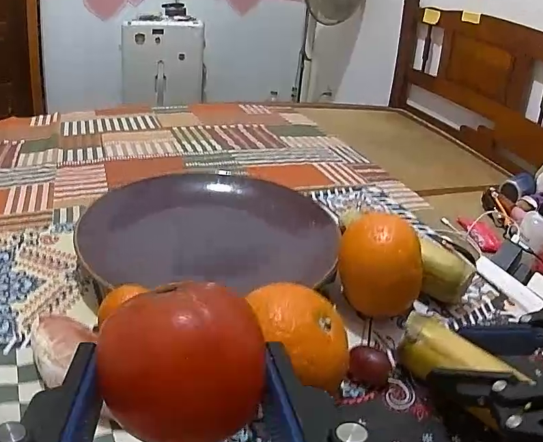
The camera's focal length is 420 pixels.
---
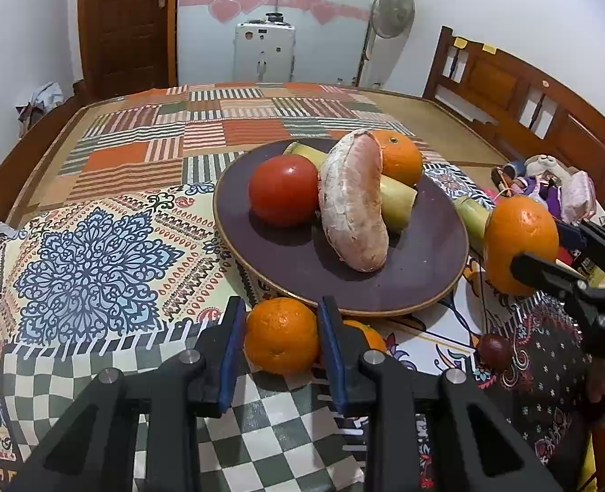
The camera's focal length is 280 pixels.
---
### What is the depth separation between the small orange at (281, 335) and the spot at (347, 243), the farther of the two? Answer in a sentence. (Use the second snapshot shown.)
The depth offset of the spot at (347, 243) relative to the small orange at (281, 335) is 0.04 m.

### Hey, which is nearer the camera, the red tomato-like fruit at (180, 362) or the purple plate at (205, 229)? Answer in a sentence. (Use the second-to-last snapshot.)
Weighing the red tomato-like fruit at (180, 362) against the purple plate at (205, 229) for camera distance, the nearer is the red tomato-like fruit.

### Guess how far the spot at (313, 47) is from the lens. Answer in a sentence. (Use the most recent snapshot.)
The range from the camera to the spot at (313, 47) is 1.68 m.

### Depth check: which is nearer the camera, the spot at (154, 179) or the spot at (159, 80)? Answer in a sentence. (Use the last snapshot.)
Depth-wise, of the spot at (154, 179) and the spot at (159, 80), the nearer is the spot at (154, 179).

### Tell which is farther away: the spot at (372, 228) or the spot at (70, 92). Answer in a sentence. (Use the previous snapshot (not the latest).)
Of the spot at (372, 228) and the spot at (70, 92), the more distant from the viewpoint is the spot at (70, 92).

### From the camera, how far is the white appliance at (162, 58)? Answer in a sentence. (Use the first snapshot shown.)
From the lens, the white appliance at (162, 58) is about 1.67 m away.

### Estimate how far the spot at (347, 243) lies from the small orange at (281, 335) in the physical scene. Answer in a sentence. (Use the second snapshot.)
Taking depth into account, the small orange at (281, 335) and the spot at (347, 243) are 0.07 m apart.

